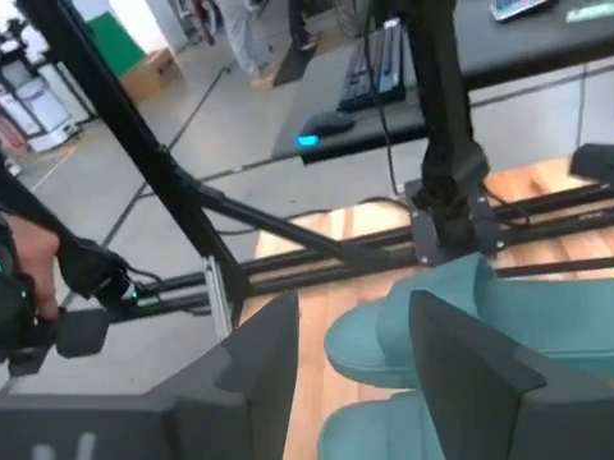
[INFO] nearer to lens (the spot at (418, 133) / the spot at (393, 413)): The spot at (393, 413)
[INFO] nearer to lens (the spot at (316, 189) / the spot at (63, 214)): The spot at (316, 189)
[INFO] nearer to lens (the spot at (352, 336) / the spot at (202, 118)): The spot at (352, 336)
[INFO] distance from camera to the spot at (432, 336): 8.7 centimeters
